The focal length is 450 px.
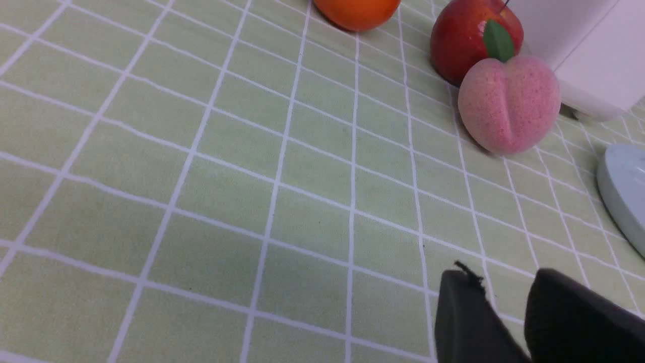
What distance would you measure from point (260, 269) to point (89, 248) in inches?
2.87

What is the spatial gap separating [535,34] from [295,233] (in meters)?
0.372

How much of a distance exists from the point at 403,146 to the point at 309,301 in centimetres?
15.7

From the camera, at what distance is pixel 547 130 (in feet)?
1.166

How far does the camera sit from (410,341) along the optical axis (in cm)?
22.9

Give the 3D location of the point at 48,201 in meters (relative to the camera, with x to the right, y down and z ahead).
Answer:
(-0.115, 0.006, 0.191)

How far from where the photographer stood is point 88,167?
0.209 meters

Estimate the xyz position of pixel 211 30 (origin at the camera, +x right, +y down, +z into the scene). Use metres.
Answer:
(-0.077, -0.107, 0.312)

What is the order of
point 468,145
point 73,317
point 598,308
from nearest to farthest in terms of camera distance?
point 598,308
point 73,317
point 468,145

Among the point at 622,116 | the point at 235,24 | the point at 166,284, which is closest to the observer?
the point at 166,284

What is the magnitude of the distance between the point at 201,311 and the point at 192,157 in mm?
85

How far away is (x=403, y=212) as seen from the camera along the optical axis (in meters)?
0.287

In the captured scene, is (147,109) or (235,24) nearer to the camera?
(147,109)

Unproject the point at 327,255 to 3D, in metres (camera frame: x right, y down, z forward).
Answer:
(0.001, 0.036, 0.238)

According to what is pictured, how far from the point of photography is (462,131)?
15.17 inches

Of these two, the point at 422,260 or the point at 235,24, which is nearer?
the point at 422,260

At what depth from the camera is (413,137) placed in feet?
1.131

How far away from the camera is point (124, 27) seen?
276 mm

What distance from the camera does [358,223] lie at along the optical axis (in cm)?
26.3

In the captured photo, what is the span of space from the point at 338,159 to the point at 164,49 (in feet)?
0.414

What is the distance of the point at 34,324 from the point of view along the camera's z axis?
162mm

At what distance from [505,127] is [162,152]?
0.251 meters

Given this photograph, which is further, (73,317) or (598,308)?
(73,317)
